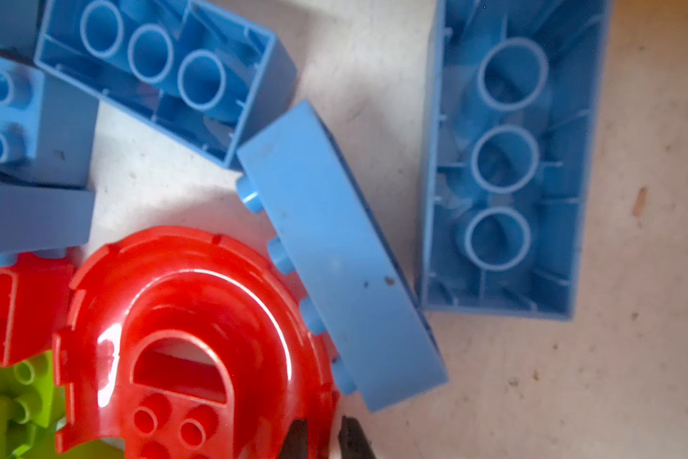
the red lego near (192,362) depth	11 cm.
the blue brick near (298,181) span across	2 cm.
true distance the blue brick near (298,181) to the red lego near (192,362)	7 cm.
the blue brick near (298,181) longest visible dimension	6 cm.
